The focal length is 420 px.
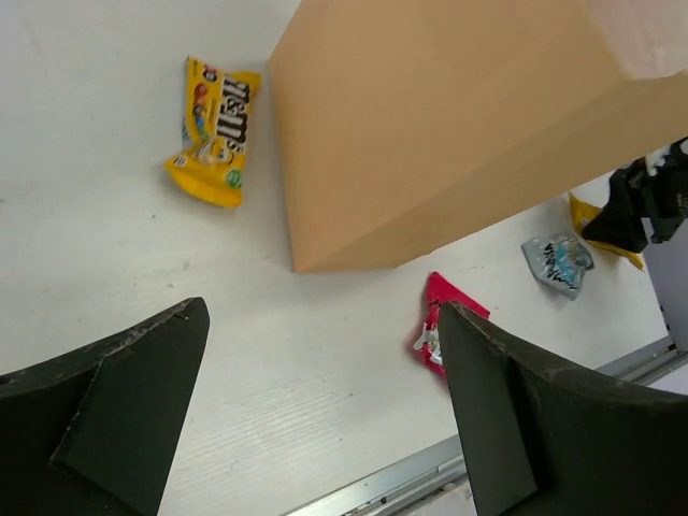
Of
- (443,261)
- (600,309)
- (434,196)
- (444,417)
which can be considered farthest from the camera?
(600,309)

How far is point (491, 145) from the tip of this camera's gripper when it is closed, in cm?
10.3

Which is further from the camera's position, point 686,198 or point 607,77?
point 686,198

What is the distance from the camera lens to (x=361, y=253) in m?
0.322

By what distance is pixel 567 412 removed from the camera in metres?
0.066

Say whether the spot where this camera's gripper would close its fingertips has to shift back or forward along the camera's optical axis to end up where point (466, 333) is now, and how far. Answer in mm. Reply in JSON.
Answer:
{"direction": "back", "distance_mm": 32}

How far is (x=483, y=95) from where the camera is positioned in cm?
17.6

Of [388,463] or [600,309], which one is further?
[600,309]

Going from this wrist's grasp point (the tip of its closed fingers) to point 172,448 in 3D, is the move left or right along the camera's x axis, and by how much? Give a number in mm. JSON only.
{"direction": "left", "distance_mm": 42}

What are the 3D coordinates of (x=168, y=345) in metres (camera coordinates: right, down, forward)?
(-0.047, 0.023, 0.118)

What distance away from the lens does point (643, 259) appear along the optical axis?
0.630 metres

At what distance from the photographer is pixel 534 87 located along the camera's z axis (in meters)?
0.157

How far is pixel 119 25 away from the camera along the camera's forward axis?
342 mm

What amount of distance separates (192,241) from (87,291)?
0.082 meters

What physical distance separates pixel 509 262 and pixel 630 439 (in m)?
0.471

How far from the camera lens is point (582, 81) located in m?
0.145

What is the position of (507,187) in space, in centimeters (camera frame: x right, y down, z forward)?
(9.2, -4.0, 22.6)

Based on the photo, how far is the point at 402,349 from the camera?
40.1 cm

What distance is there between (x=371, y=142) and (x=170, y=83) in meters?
0.206

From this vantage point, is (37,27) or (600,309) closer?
(37,27)

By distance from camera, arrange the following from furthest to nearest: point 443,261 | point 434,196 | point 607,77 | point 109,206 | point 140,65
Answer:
point 443,261 → point 140,65 → point 109,206 → point 434,196 → point 607,77

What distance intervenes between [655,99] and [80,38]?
380 millimetres

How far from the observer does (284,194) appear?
378 millimetres

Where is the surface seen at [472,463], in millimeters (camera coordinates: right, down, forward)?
(37, 54, 112)

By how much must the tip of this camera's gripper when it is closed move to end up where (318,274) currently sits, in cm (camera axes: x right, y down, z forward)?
(-1.0, -0.6, 22.8)

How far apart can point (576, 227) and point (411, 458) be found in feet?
1.229

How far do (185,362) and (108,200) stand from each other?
231 millimetres
